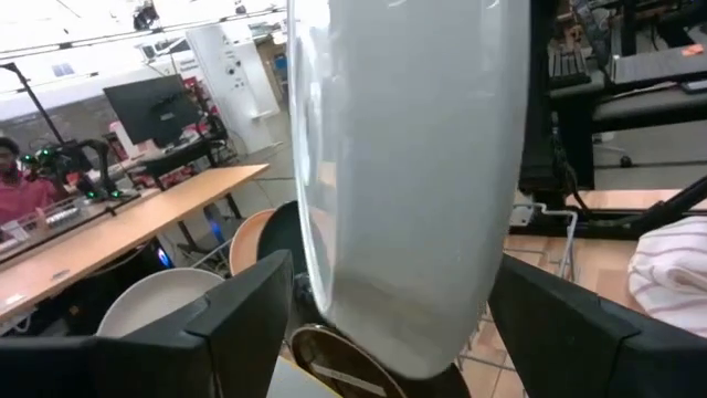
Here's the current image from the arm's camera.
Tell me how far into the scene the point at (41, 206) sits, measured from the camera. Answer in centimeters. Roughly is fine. Roughly 222 centimeters.
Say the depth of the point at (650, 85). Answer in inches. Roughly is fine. Roughly 39 inches.
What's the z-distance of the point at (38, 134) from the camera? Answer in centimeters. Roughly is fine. Roughly 278 centimeters.
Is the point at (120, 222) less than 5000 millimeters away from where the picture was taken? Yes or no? Yes.
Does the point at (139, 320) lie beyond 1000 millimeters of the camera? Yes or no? No.
